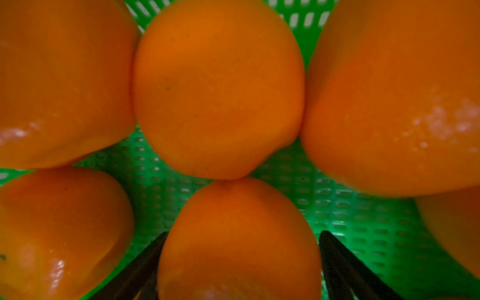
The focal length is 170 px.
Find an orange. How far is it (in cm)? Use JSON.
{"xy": [218, 88], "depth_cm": 5.6}
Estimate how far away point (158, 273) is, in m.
0.072
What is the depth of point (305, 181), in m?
0.109
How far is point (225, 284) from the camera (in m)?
0.058
